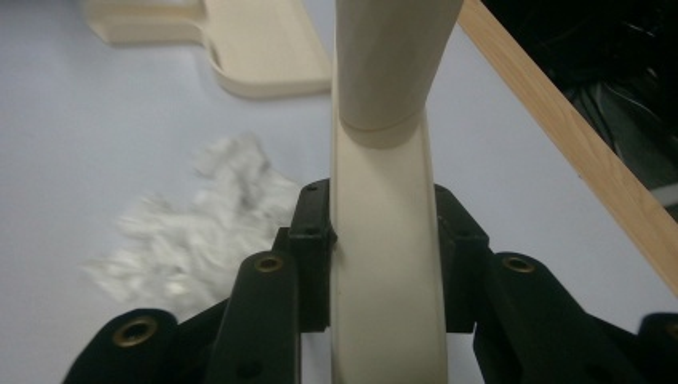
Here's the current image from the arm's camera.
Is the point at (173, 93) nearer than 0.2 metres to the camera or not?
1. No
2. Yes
1
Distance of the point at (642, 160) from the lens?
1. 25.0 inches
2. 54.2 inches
2
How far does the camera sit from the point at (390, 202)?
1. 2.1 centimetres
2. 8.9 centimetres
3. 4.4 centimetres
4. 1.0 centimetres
2
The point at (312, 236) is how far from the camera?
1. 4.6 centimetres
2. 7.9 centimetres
2
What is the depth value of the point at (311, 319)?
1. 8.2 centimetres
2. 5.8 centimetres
1
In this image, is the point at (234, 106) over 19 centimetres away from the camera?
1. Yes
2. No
1
